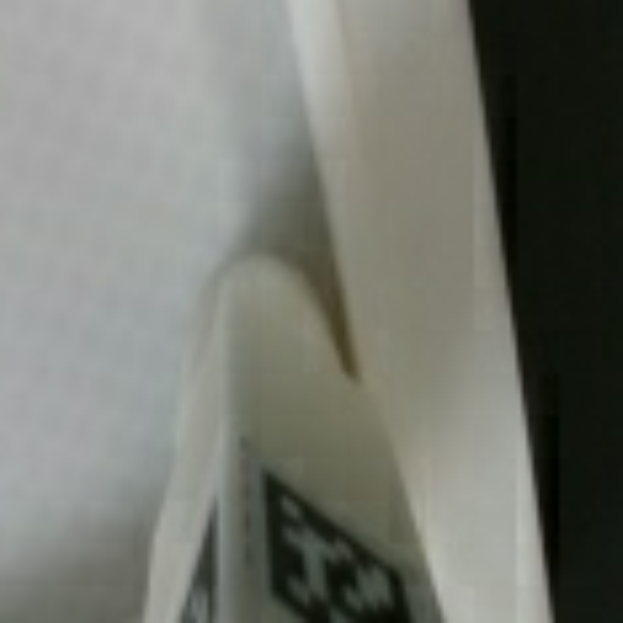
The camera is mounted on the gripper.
Identify the one closer to the camera: pixel (545, 215) or pixel (252, 620). Tell me briefly.
Between pixel (545, 215) and pixel (252, 620), the one closer to the camera is pixel (252, 620).
what is distance between pixel (439, 146) and pixel (561, 50)
Tell me briefly.
Pixel (439, 146) and pixel (561, 50) sit about 1.7 inches from each other.
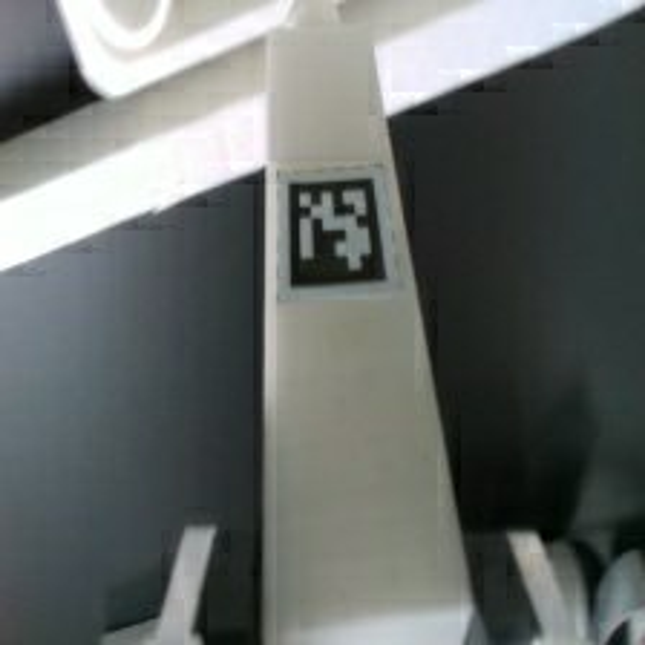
Identify the one closer to the camera: pixel (591, 528) or pixel (600, 439). Tell me briefly.
Between pixel (591, 528) and pixel (600, 439), the one closer to the camera is pixel (600, 439).
what is distance between pixel (591, 349) and pixel (591, 528)
Tell me briefly.
Pixel (591, 349) and pixel (591, 528) sit about 7.0 inches from each other.
